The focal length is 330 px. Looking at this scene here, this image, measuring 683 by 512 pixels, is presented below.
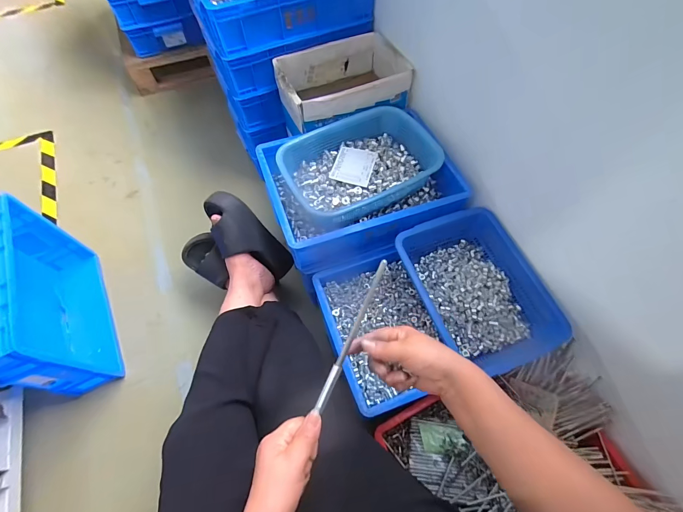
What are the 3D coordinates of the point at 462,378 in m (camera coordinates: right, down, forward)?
(0.141, 0.144, 0.386)

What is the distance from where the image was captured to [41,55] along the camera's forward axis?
173.9 cm

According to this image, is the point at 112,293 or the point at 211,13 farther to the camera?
the point at 112,293

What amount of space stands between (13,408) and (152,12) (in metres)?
1.313

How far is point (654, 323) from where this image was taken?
515mm

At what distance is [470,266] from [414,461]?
1.331ft

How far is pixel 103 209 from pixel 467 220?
3.634 feet

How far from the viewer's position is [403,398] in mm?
586

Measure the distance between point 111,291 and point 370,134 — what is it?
2.753 feet

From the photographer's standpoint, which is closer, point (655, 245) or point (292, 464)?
point (292, 464)

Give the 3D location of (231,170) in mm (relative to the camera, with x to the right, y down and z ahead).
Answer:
(-437, -339, 1315)

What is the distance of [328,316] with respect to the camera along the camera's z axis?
2.231 feet

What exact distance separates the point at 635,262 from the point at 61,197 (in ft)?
5.007

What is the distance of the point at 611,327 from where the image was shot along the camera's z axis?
58.0 cm

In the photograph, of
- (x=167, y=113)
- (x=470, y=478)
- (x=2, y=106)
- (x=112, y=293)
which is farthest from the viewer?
(x=2, y=106)

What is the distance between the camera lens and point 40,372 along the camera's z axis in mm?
632

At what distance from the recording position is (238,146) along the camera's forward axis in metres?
1.310

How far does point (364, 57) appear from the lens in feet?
2.999

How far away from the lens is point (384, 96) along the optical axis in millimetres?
805

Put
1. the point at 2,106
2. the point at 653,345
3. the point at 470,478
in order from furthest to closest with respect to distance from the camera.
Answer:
the point at 2,106, the point at 470,478, the point at 653,345

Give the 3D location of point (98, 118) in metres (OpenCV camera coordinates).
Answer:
(-0.921, -0.520, 1.252)

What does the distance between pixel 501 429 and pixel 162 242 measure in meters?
1.032

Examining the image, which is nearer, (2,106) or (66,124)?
(66,124)
